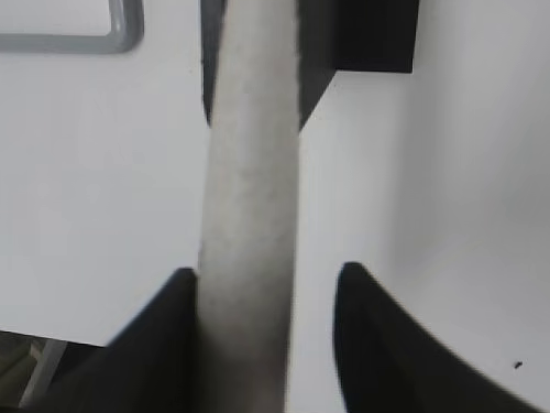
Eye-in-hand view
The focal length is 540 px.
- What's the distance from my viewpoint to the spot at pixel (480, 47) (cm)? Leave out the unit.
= 21.0
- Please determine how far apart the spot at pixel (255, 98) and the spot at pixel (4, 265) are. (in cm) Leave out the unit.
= 25.3
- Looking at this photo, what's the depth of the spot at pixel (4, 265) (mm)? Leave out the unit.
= 299
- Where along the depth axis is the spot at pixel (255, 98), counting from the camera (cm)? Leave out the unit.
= 9.9
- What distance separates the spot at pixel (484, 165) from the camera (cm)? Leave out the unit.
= 22.7
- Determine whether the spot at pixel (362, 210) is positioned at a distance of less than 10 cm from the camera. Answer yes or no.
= No
